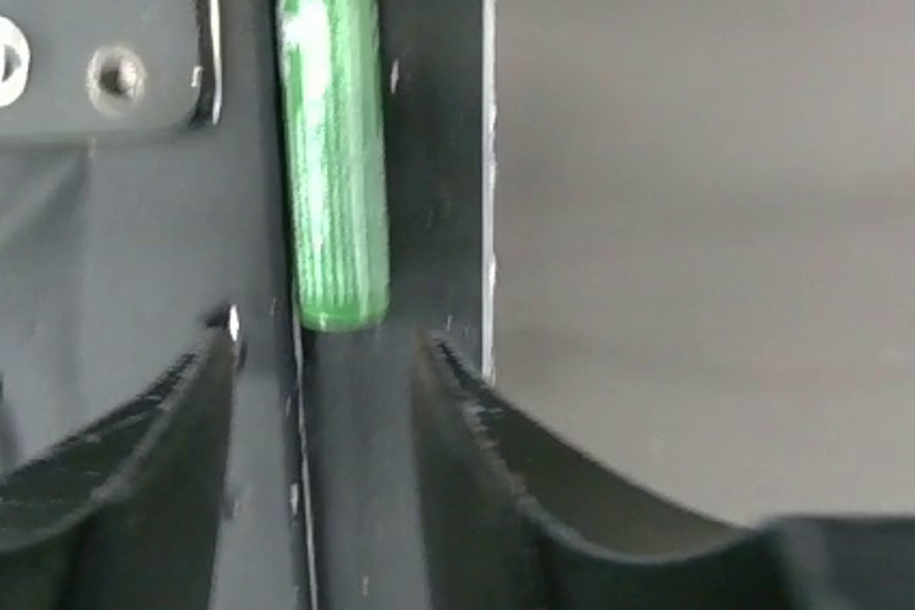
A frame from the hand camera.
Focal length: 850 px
Q: With 6cm more along my pointing direction, would I still be short of the green capsule-shaped tube at (330, 22)? (Y/N)
A: N
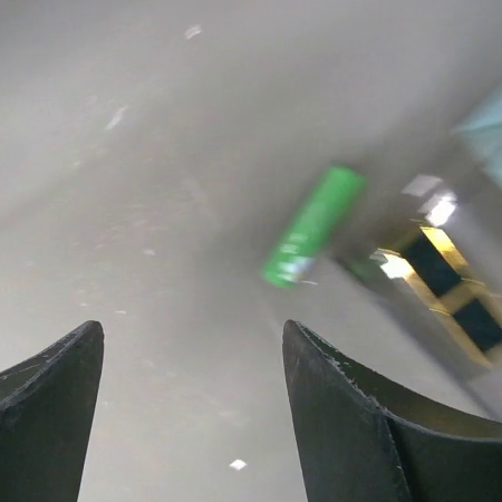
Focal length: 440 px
Q: With 7cm more along my pointing direction, would I still be short of the green tube at (339, 189)? (Y/N)
A: Y
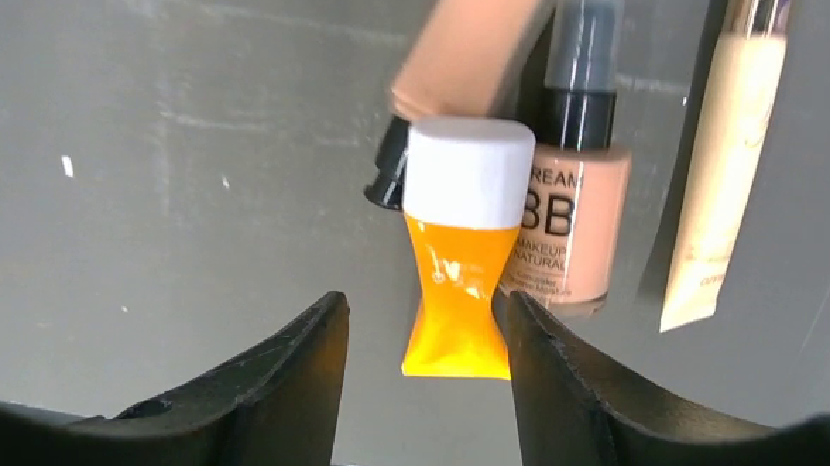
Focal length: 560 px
Q: With 7.7cm more along my pointing direction, would I still be short of the black cap at (386, 192)? (Y/N)
A: N
